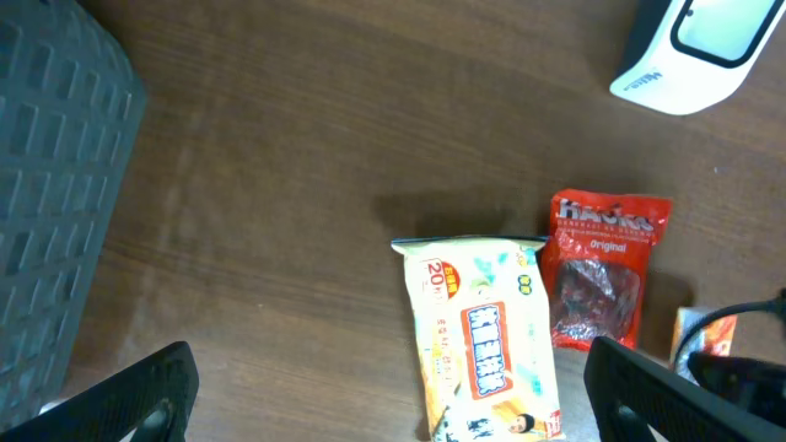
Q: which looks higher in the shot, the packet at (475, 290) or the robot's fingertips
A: The packet at (475, 290)
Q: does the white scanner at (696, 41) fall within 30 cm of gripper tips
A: No
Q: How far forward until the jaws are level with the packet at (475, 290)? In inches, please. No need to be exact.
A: 8 in
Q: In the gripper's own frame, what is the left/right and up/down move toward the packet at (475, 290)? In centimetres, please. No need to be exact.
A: Right 7 cm; down 13 cm
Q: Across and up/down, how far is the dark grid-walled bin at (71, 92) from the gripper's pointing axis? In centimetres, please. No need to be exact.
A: Left 19 cm; up 4 cm
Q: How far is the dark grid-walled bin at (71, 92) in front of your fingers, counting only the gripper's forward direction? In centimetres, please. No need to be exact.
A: 18 cm
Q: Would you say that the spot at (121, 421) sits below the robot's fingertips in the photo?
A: Yes
